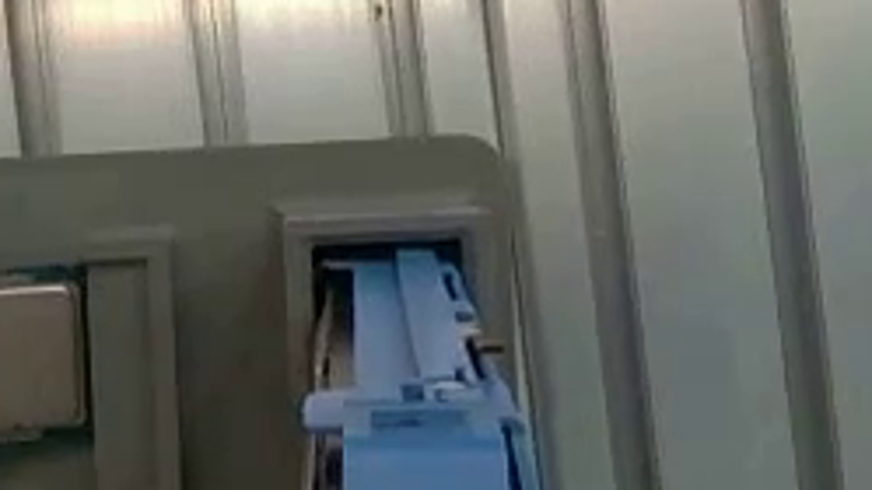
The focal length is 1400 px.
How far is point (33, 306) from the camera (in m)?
0.28
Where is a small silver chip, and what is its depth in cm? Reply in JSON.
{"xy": [5, 376], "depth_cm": 28.3}
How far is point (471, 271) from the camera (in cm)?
28.2
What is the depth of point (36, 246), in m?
0.29
